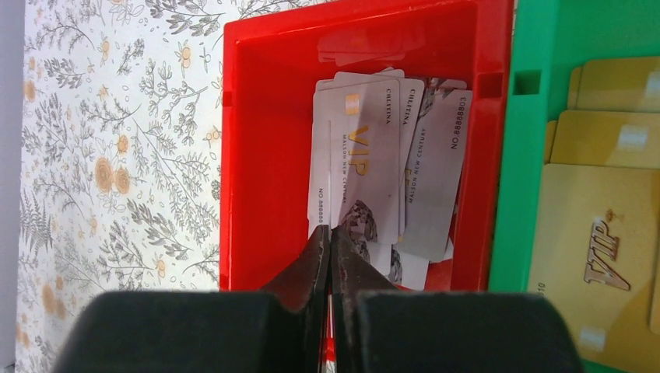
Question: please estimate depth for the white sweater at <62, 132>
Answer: not in view

Question: How far away does the green bin at <514, 156> sit from the point where this was shot?
Answer: 9.7 cm

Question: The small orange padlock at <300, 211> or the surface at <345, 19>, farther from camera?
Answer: no small orange padlock visible

Question: Say how far the surface at <253, 284> is from the surface at <268, 277>.
Answer: 1.1 cm

Question: Distance of the surface at <351, 134> relative to the surface at <275, 229>?
Answer: 6.7 cm

Question: At which pixel can you see the red bin, and how far away, in centimetres?
Answer: <264, 156>, 17.1 cm

